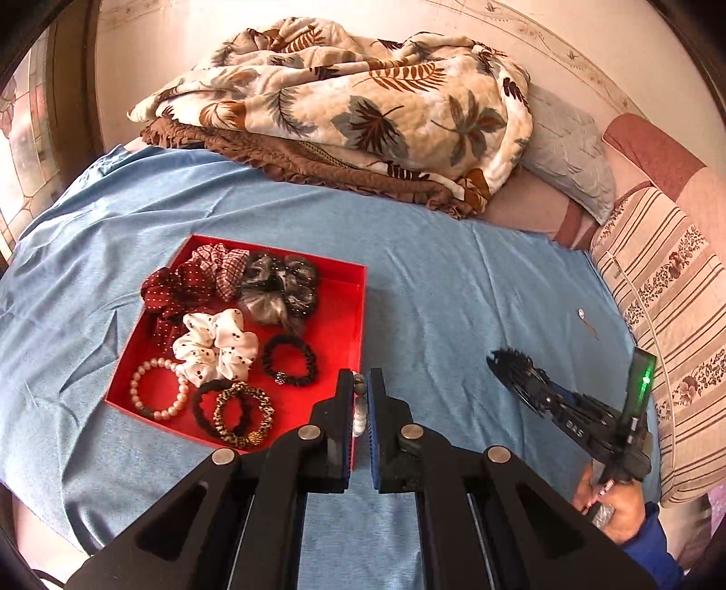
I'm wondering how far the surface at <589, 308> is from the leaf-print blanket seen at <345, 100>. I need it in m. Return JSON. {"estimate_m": 0.659}
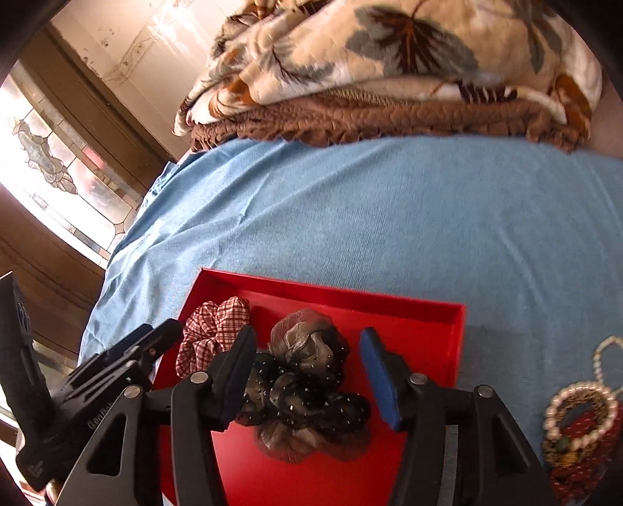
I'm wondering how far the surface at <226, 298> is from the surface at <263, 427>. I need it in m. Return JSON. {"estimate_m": 0.140}
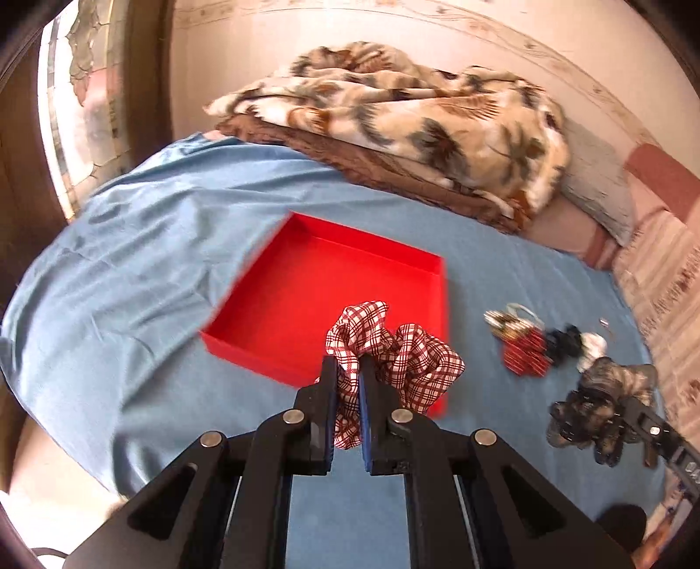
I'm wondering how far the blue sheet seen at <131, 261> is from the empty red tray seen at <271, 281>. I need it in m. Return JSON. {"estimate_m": 0.228}
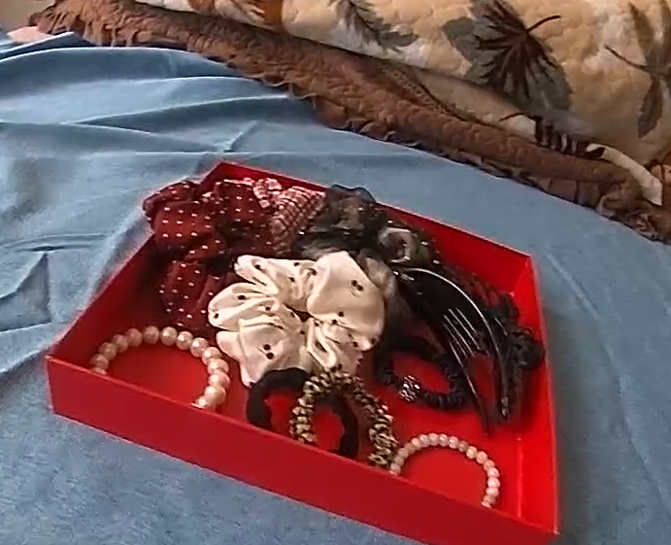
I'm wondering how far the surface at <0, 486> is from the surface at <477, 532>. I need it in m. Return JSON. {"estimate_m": 0.206}
